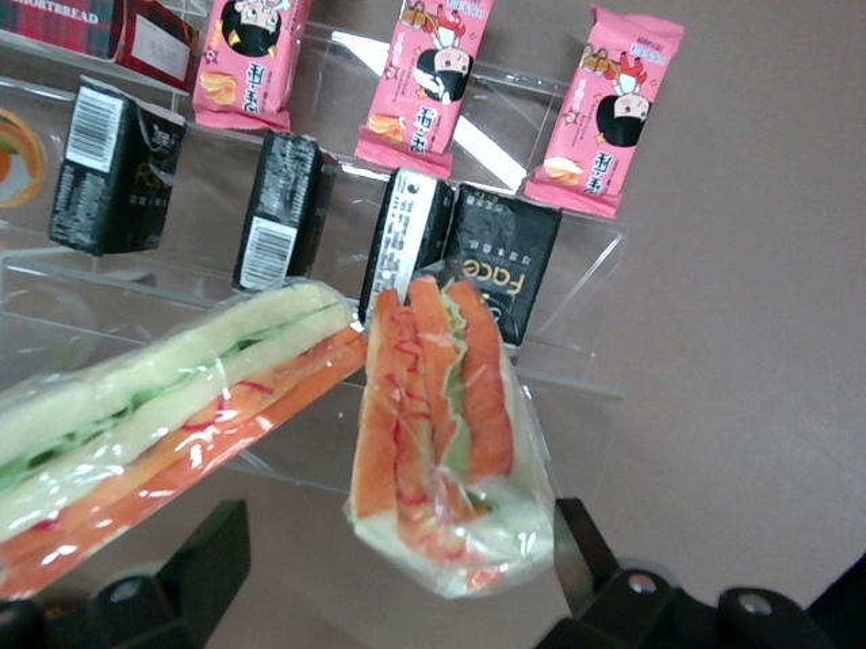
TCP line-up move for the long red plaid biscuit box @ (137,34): left by 144 mm and up by 186 mm
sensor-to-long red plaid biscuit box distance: 263 mm
